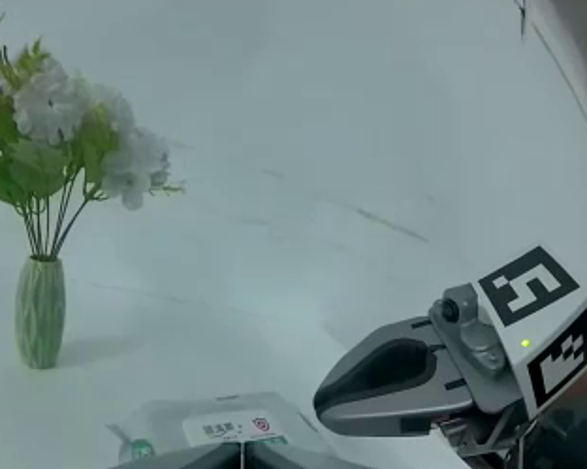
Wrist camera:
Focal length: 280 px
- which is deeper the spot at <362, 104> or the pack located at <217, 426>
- the spot at <362, 104>
